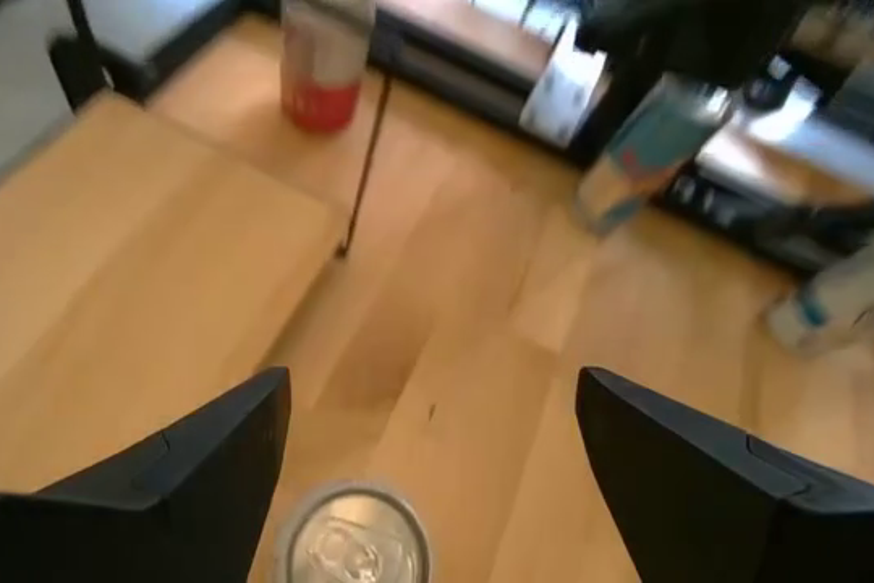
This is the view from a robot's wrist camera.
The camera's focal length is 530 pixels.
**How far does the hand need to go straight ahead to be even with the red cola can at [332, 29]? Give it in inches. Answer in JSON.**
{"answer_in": 11.9}

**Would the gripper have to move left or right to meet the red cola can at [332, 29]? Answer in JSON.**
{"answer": "left"}

